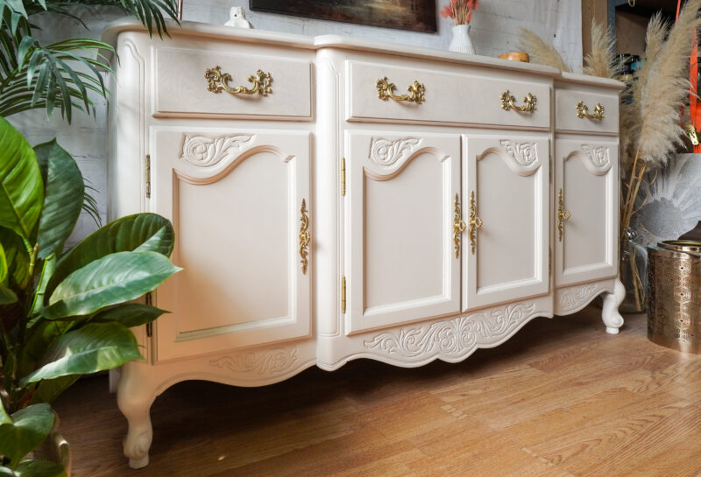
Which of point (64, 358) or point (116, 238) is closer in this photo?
point (64, 358)

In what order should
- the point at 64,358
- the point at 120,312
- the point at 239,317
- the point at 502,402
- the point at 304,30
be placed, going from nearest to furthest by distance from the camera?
the point at 64,358 → the point at 120,312 → the point at 239,317 → the point at 502,402 → the point at 304,30

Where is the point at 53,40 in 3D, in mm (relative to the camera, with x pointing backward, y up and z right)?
(-1451, 531, -797)

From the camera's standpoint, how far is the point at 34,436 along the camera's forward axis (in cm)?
67

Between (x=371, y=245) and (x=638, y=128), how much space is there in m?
1.45

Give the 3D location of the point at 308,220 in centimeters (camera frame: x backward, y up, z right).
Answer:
(-122, 4, -9)

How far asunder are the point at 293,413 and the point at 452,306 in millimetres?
485

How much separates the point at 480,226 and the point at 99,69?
110 cm

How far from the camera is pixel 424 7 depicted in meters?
2.00

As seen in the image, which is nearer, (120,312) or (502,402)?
(120,312)

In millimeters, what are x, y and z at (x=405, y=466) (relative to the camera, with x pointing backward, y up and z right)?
(-1073, -451, 109)

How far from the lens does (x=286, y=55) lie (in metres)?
1.18

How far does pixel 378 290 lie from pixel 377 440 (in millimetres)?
339

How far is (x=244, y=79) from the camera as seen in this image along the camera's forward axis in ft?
3.74

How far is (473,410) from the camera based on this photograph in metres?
1.33

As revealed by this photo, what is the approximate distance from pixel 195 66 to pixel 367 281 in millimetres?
604

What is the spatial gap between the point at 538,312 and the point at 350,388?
61 cm

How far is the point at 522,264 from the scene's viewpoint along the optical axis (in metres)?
1.56

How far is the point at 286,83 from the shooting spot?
118 centimetres

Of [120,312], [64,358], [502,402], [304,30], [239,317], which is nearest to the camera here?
[64,358]

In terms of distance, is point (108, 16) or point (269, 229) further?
point (108, 16)

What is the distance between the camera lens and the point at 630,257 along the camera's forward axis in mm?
2254

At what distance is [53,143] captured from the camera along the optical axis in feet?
3.13
